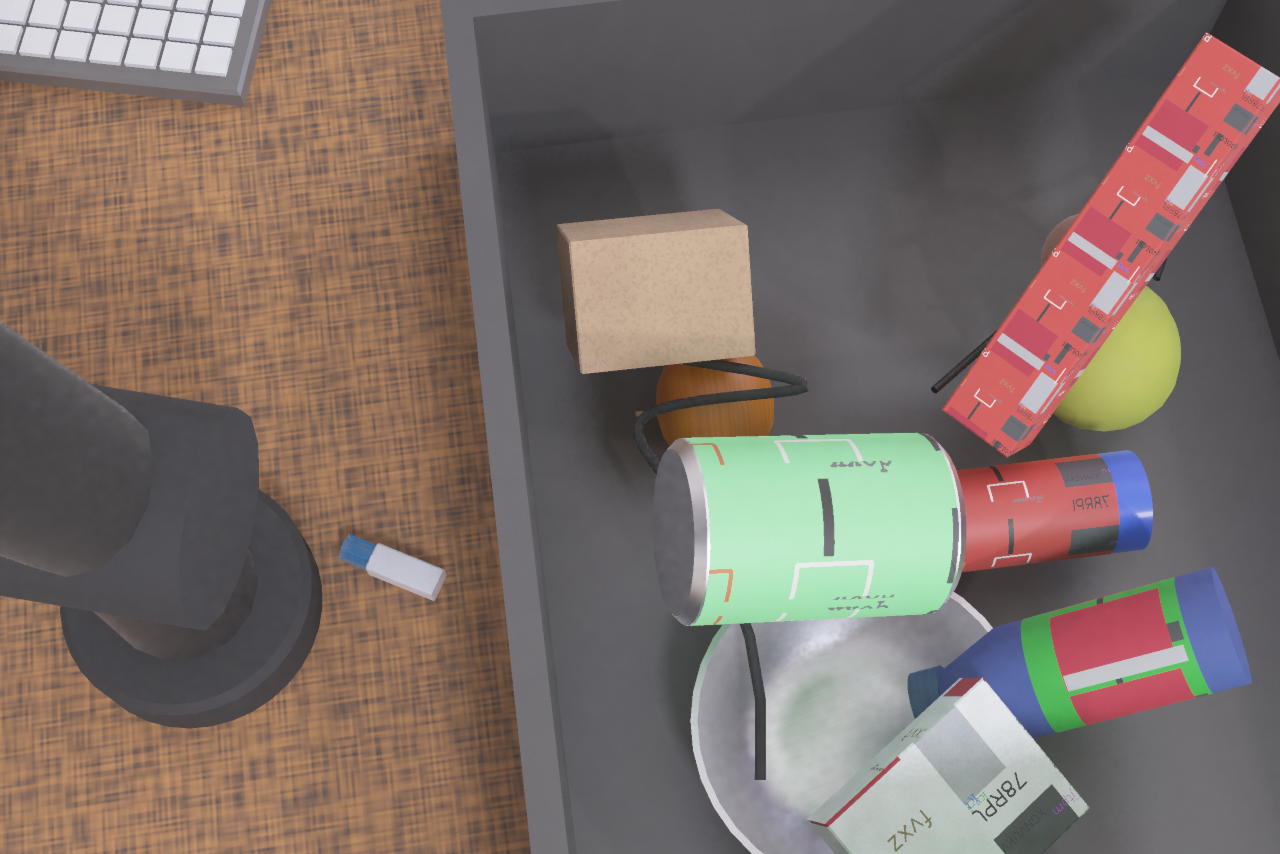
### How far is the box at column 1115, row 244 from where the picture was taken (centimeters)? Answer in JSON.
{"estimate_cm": 67.4}

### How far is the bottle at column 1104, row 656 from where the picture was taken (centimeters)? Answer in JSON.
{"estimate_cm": 66.5}

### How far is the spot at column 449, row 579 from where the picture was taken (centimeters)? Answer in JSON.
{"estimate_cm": 78.7}

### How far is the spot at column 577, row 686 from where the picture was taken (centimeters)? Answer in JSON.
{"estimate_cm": 76.4}

